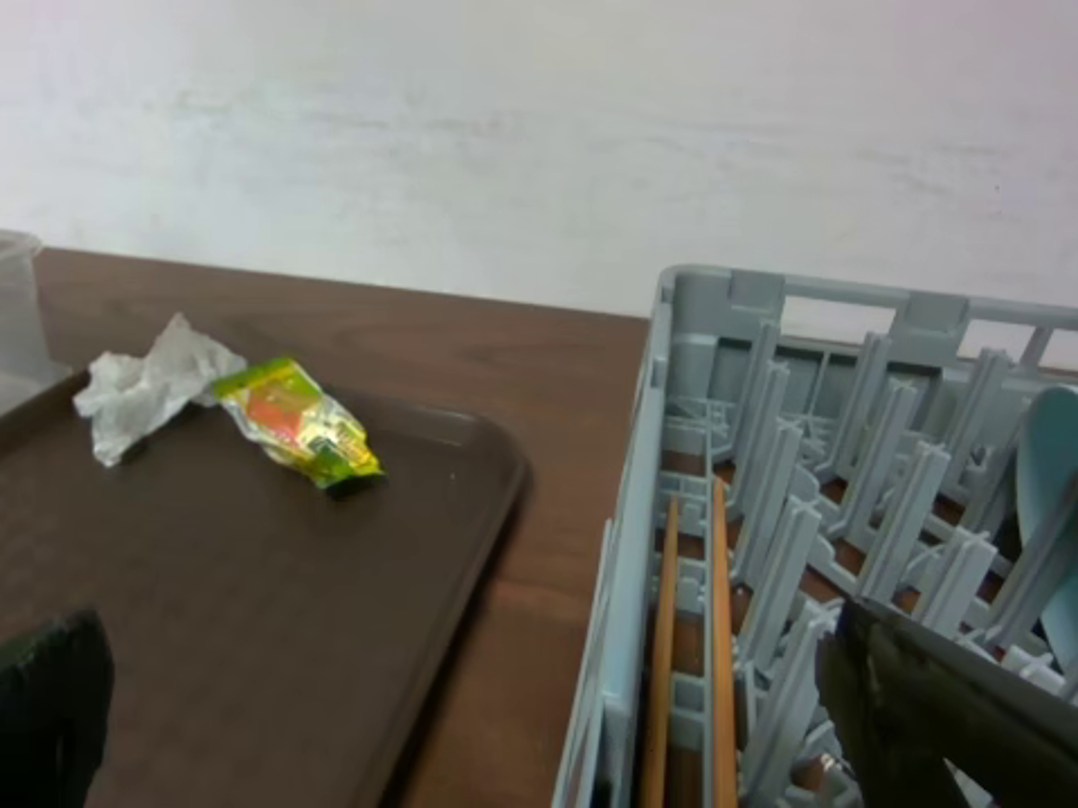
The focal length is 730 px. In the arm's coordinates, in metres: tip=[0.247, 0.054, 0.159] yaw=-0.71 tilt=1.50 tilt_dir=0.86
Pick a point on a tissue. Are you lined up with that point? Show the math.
Tissue: pixel (147, 383)
Spot straight below the gripper: below the picture
Error right in the picture ~ -0.187 m
Error up in the picture ~ 0.318 m
Picture right, in the arm's axes = (cos(yaw), sin(yaw)) = (cos(-0.71), sin(-0.71)) = (0.758, -0.652)
Picture up, in the arm's axes = (-sin(yaw), cos(yaw)) = (0.652, 0.758)
Move = error right * picture right + error up * picture up = -0.187 * (0.758, -0.652) + 0.318 * (0.652, 0.758) = (0.066, 0.363) m
New position = tip + move = (0.247, 0.054) + (0.066, 0.363) = (0.313, 0.417) m
Distance to move = sqrt(0.066**2 + 0.363**2) = 0.369 m
Lined up (within 0.02 m)? 0.369 >= 0.02, so no
